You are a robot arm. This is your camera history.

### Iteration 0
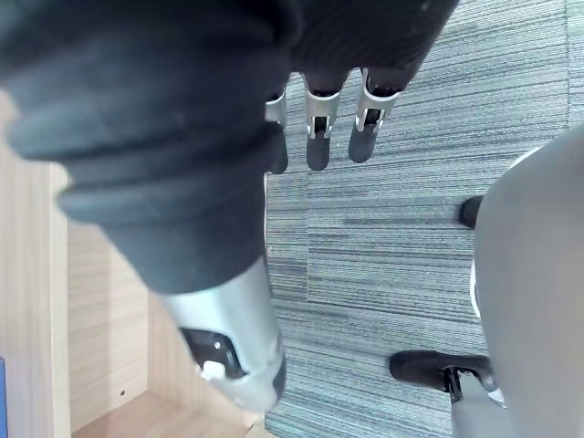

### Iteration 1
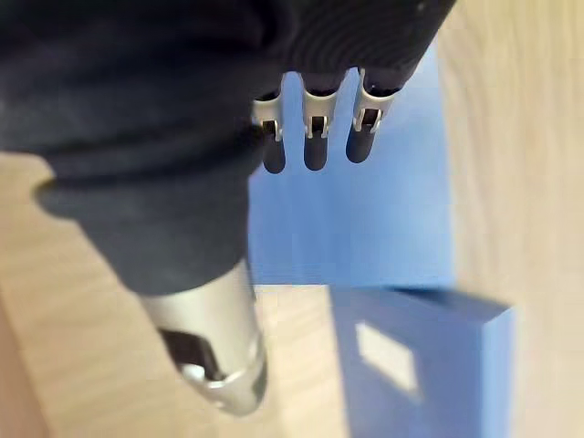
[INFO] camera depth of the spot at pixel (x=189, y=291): 6.3 centimetres.
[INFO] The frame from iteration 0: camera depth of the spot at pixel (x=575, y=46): 45.2 centimetres.
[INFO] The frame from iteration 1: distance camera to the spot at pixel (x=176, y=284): 6.3 centimetres.
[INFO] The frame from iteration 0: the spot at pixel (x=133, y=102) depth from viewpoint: 3.6 centimetres.
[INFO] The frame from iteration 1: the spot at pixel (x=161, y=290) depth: 6.4 centimetres.
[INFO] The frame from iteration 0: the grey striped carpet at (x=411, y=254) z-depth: 58.0 centimetres.
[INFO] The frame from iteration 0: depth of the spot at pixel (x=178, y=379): 76.4 centimetres.
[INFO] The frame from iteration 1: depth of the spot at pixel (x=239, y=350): 7.7 centimetres.
